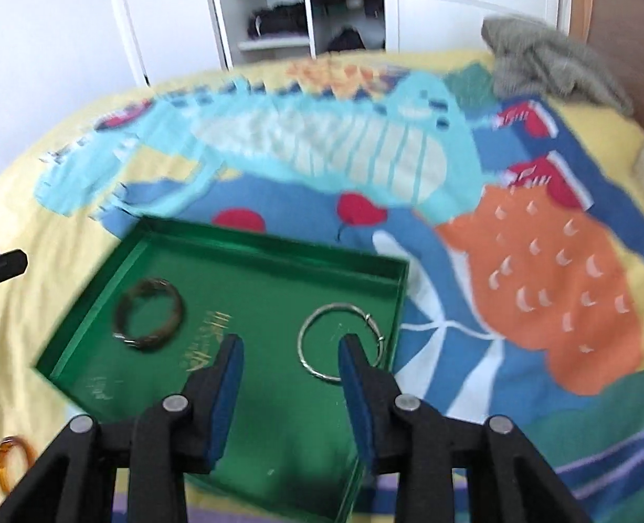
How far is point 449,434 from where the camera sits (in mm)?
67

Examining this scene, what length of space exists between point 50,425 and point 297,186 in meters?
0.387

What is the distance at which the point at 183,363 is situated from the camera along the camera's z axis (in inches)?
9.75

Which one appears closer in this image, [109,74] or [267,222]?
[267,222]

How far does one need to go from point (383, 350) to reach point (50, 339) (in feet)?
1.021

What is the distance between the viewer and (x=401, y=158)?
41.2 cm

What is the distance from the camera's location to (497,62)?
1.526 feet

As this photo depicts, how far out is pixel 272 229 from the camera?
34.1 centimetres

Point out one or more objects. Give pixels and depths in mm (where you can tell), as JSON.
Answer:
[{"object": "silver bangle", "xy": [301, 336]}, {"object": "grey cloth", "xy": [552, 61]}, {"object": "green tray", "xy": [169, 244], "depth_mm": 339}, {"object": "amber bangle", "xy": [14, 461]}, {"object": "dark bangle", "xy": [148, 320]}]

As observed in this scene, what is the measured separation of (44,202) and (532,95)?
92.7 cm

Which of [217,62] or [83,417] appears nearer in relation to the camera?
[83,417]

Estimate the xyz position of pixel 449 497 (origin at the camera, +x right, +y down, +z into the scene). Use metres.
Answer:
(0.027, 0.047, 0.048)

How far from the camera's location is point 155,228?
34.2cm

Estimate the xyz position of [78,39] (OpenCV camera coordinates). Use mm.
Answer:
(-1540, -1466, 1252)

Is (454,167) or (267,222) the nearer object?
(267,222)

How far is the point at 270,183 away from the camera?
0.391m

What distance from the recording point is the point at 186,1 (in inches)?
50.78

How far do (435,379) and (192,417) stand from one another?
0.621 feet
